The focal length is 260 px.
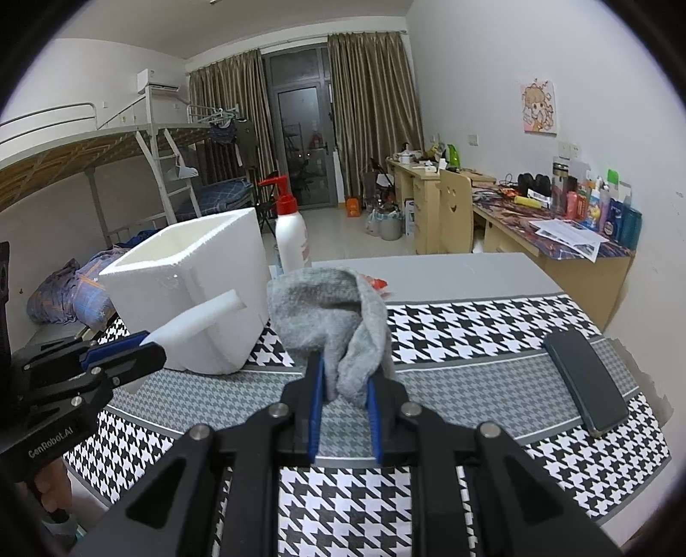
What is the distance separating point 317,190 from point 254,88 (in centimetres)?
189.0

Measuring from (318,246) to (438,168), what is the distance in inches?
54.72

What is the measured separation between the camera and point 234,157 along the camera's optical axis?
3238 mm

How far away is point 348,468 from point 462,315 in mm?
256

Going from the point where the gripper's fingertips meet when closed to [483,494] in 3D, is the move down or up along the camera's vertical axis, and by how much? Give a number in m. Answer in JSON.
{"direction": "down", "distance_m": 0.017}

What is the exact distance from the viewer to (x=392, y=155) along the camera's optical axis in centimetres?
324.6

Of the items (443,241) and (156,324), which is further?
(443,241)

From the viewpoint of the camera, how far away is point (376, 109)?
2.92m

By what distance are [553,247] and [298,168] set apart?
3.72 m

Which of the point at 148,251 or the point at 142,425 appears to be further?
the point at 148,251

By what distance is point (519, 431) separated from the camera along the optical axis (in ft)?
0.60

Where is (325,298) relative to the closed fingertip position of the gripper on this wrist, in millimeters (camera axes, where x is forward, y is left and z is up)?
(6, 10, 33)

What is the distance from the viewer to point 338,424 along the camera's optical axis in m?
0.23

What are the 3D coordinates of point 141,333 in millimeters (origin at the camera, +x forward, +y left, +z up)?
(139, 137, -28)

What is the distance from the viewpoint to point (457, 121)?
75.03 inches

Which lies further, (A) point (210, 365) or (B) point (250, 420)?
(A) point (210, 365)

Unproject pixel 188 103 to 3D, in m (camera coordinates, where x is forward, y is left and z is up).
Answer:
(2.725, 2.360, 2.892)

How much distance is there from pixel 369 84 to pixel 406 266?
11.741 feet

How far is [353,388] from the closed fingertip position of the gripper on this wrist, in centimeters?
2.7

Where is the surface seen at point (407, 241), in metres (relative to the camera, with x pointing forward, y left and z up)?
(2.451, -0.622, 0.487)

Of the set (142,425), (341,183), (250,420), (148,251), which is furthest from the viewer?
(341,183)

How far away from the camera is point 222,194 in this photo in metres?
2.95

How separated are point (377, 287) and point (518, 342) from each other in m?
0.22

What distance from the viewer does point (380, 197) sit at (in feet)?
9.73

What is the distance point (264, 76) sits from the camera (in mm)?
2671

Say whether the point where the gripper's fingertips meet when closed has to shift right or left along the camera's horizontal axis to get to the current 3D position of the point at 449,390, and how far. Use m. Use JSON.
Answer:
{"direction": "right", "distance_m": 0.110}

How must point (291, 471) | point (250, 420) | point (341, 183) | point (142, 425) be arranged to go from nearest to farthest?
point (250, 420) → point (291, 471) → point (142, 425) → point (341, 183)
